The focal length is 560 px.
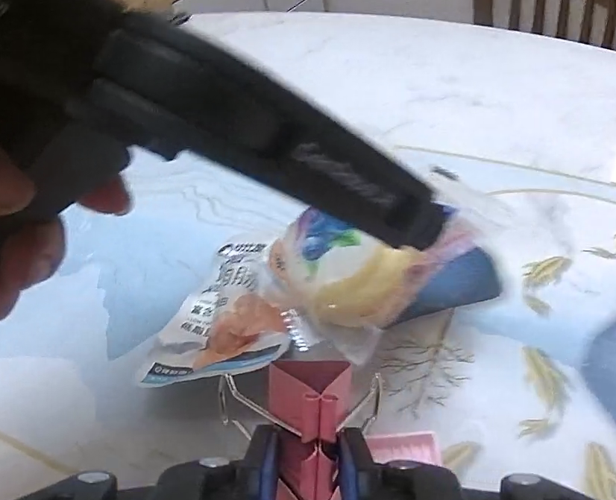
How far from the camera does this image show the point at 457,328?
10.21 inches

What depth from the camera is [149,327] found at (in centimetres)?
28.0

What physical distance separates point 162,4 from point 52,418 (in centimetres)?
67.5

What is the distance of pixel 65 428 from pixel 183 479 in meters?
0.18

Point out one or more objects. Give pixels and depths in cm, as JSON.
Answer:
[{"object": "pink metal binder clip", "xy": [312, 397], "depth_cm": 12.5}]

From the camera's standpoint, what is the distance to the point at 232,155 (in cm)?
10.5

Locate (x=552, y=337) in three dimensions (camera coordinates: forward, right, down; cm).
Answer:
(24.9, 11.9, 4.0)

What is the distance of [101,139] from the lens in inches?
5.30

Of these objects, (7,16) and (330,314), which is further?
(330,314)

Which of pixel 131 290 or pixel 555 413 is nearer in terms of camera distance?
pixel 555 413

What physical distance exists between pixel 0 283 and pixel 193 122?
0.08 metres

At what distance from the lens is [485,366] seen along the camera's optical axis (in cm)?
24.0

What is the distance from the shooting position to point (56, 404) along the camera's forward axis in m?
0.25

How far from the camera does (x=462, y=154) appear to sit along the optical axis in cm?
38.0

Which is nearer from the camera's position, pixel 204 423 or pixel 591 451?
pixel 591 451

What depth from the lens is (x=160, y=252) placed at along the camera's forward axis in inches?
12.84

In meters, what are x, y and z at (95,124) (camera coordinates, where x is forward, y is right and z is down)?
(0.105, -0.043, -0.026)

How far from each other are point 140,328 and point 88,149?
0.536ft
